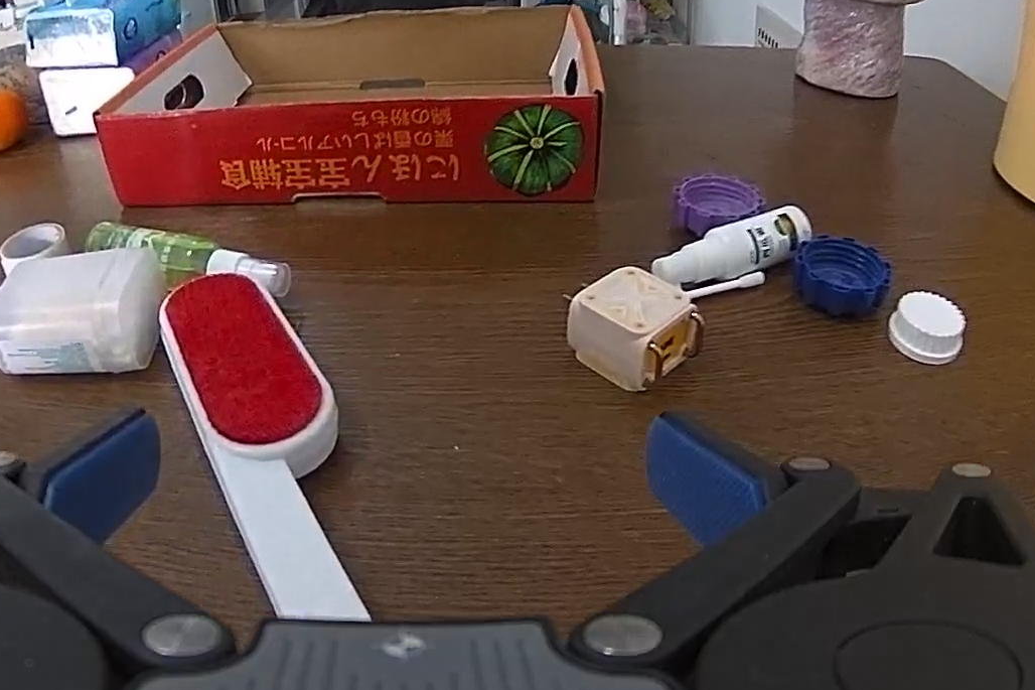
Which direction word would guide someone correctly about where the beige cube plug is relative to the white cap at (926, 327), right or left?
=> Left
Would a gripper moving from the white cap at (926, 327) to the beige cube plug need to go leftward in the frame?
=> Yes
